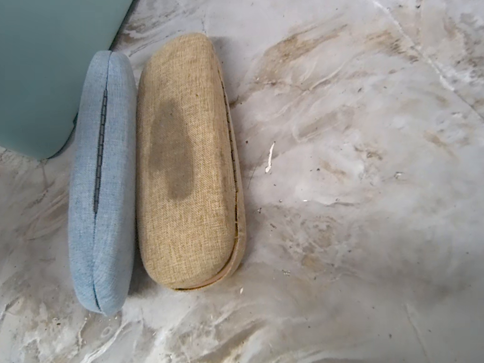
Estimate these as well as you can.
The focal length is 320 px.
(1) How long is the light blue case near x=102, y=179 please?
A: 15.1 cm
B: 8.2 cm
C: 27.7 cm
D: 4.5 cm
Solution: A
